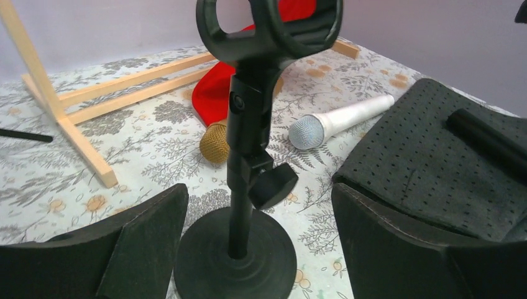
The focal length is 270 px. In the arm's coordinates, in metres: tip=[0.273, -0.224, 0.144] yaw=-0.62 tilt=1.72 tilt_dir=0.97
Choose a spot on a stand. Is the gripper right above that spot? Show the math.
Stand: at (237, 255)
Spot straight below the gripper: (260, 186)
Offset right in the picture ~ -0.010 m
Offset up in the picture ~ 0.014 m, after correcting for the viewing angle (in raw pixels, the point is below the landing spot)
Picture right, in the arm's axes = (cos(yaw), sin(yaw)) = (cos(-0.62), sin(-0.62)) = (0.814, -0.581)
Picture up, in the arm's axes = (-sin(yaw), cos(yaw)) = (0.581, 0.814)
Move = offset right * picture right + offset up * picture up = -0.010 * (0.814, -0.581) + 0.014 * (0.581, 0.814) = (0.000, 0.017) m
New position = tip + move = (0.273, -0.224) + (0.000, 0.017) = (0.273, -0.207) m
Distance to move = sqrt(0.000**2 + 0.017**2) = 0.017 m
Lined up (within 0.02 m)? 0.017 < 0.02, so yes
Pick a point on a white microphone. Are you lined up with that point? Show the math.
White microphone: at (317, 126)
Spot straight below the gripper: (260, 186)
Offset right in the picture ~ 0.080 m
Offset up in the picture ~ 0.185 m
Picture right, in the arm's axes = (cos(yaw), sin(yaw)) = (cos(-0.62), sin(-0.62)) = (0.814, -0.581)
Picture up, in the arm's axes = (-sin(yaw), cos(yaw)) = (0.581, 0.814)
Move = offset right * picture right + offset up * picture up = 0.080 * (0.814, -0.581) + 0.185 * (0.581, 0.814) = (0.173, 0.104) m
New position = tip + move = (0.273, -0.224) + (0.173, 0.104) = (0.446, -0.120) m
Distance to move = sqrt(0.173**2 + 0.104**2) = 0.202 m
Lined up (within 0.02 m)? 0.202 >= 0.02, so no
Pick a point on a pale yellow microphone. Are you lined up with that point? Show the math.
Pale yellow microphone: at (213, 142)
Spot straight below the gripper: (260, 186)
Offset right in the picture ~ -0.048 m
Offset up in the picture ~ 0.141 m
Picture right, in the arm's axes = (cos(yaw), sin(yaw)) = (cos(-0.62), sin(-0.62)) = (0.814, -0.581)
Picture up, in the arm's axes = (-sin(yaw), cos(yaw)) = (0.581, 0.814)
Move = offset right * picture right + offset up * picture up = -0.048 * (0.814, -0.581) + 0.141 * (0.581, 0.814) = (0.043, 0.143) m
New position = tip + move = (0.273, -0.224) + (0.043, 0.143) = (0.316, -0.081) m
Distance to move = sqrt(0.043**2 + 0.143**2) = 0.149 m
Lined up (within 0.02 m)? 0.149 >= 0.02, so no
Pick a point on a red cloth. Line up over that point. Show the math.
Red cloth: at (211, 87)
Spot straight below the gripper: (260, 186)
Offset right in the picture ~ -0.071 m
Offset up in the picture ~ 0.280 m
Picture right, in the arm's axes = (cos(yaw), sin(yaw)) = (cos(-0.62), sin(-0.62)) = (0.814, -0.581)
Picture up, in the arm's axes = (-sin(yaw), cos(yaw)) = (0.581, 0.814)
Move = offset right * picture right + offset up * picture up = -0.071 * (0.814, -0.581) + 0.280 * (0.581, 0.814) = (0.105, 0.269) m
New position = tip + move = (0.273, -0.224) + (0.105, 0.269) = (0.378, 0.045) m
Distance to move = sqrt(0.105**2 + 0.269**2) = 0.289 m
Lined up already (within 0.02 m)? 0.289 >= 0.02, so no
